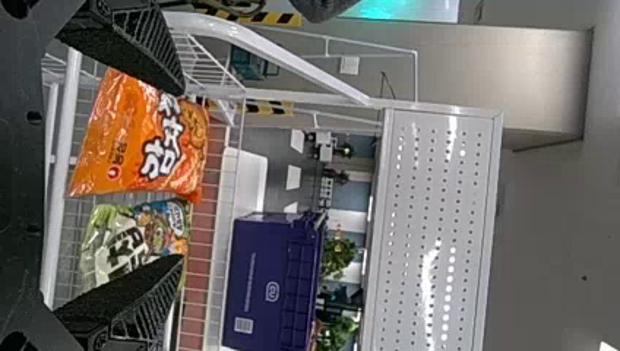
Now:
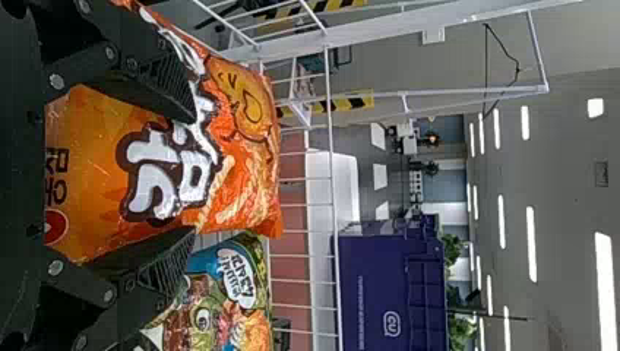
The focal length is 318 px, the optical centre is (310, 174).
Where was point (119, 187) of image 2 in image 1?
[139, 161]
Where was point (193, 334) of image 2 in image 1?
[155, 236]
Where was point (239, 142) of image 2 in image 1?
[190, 148]
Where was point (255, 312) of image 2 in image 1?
[181, 239]
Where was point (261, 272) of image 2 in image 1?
[187, 219]
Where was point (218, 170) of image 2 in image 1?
[178, 160]
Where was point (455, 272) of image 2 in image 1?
[347, 274]
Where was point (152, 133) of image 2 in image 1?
[156, 140]
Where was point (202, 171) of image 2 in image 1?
[171, 160]
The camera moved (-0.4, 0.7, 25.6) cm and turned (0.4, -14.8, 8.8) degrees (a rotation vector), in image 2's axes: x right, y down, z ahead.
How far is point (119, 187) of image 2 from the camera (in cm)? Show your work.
Match in image 1: (139, 161)
Lens distortion: small
With the camera's turn undone = (139, 161) rotated by (-0.4, 14.8, -8.8) degrees = (234, 182)
Disparity in x = 234 − 119 = 115 px
Pixels from centre = 234 − 310 = -76 px
Depth = (focal length × move right − pixels from centre × move ahead) ÷ disparity = (318 × (-0.4) − (-76) × 25.6) ÷ 115 = (-127.2 − (-1945.6)) ÷ 115 = 1818.4 ÷ 115 = 15.8 cm
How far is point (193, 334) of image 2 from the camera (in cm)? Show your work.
Match in image 1: (155, 236)
Lens distortion: small
With the camera's turn undone = (155, 236) rotated by (-0.4, 14.8, -8.8) degrees = (257, 248)
Disparity in y = 248 − 334 = -86 px
Pixels from centre = 248 − 174 = 74 px
Depth = (focal length × move down − pixels from centre × move ahead) ÷ disparity = (318 × 0.7 − 74 × 25.6) ÷ (-86) = (222.6 − 1894.4) ÷ (-86) = -1671.8 ÷ (-86) = 19.4 cm
